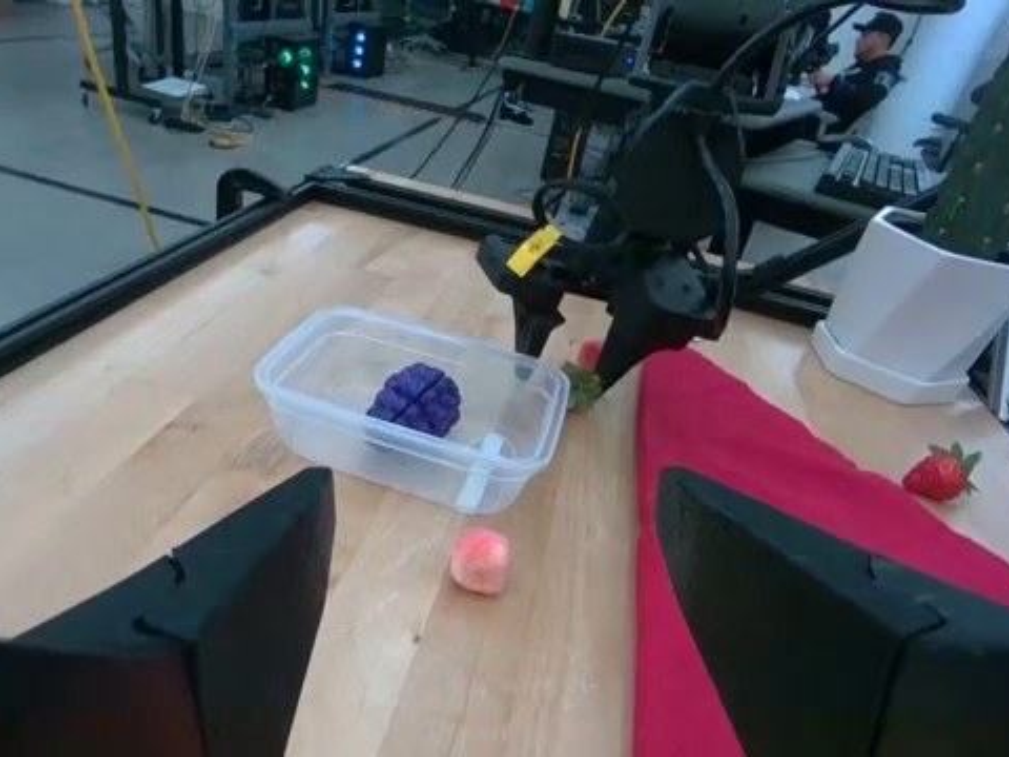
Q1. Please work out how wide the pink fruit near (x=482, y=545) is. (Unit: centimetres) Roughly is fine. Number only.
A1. 3

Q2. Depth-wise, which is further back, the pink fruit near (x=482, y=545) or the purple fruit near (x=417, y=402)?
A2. purple fruit

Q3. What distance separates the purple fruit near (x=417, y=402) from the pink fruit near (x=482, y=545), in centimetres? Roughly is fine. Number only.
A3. 10

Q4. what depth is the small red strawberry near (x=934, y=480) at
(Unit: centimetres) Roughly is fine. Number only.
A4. 47

